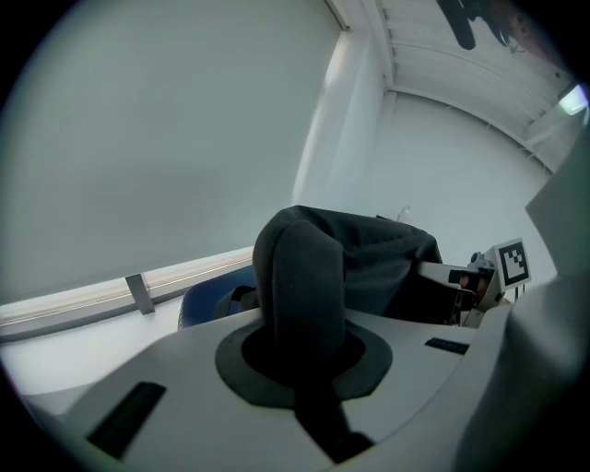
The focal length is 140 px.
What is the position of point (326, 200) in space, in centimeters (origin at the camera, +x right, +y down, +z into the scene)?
(20.4, -22.7, 89.2)

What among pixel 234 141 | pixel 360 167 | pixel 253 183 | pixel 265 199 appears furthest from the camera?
pixel 360 167

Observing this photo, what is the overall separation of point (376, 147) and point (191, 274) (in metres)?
2.094

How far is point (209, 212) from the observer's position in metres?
0.514

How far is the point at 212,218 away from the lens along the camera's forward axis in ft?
1.760

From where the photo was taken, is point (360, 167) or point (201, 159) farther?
point (360, 167)

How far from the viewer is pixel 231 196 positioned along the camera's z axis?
569mm

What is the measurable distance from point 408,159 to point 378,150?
1.180 ft

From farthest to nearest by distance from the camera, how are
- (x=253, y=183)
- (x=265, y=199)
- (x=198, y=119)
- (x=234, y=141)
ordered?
(x=265, y=199) → (x=253, y=183) → (x=234, y=141) → (x=198, y=119)

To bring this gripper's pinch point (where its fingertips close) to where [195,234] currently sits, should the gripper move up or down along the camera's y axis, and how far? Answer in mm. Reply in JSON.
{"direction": "up", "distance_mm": 54}

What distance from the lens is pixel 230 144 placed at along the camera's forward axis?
17.87 inches

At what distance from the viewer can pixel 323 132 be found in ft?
2.459

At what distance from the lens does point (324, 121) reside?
2.391 ft

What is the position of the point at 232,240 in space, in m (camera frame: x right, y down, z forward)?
(-0.321, 0.027, 0.672)

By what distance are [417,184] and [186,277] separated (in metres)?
2.160

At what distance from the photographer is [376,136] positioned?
1.301 m

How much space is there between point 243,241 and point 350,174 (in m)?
0.979

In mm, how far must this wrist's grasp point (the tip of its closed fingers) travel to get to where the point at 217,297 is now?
291

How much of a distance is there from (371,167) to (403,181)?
389mm

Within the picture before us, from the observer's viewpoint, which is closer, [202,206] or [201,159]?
[201,159]

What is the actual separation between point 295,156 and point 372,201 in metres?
1.148

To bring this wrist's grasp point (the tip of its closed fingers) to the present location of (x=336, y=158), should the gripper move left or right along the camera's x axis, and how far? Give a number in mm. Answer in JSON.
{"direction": "right", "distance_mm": 242}

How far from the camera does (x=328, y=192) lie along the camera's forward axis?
2.841 feet

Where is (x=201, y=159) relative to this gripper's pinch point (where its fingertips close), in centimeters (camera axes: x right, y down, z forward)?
(-33.9, -31.7, 28.9)

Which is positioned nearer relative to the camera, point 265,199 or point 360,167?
point 265,199

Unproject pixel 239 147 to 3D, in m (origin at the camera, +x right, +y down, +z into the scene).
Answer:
(-0.231, -0.358, 0.489)

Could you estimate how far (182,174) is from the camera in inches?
14.60
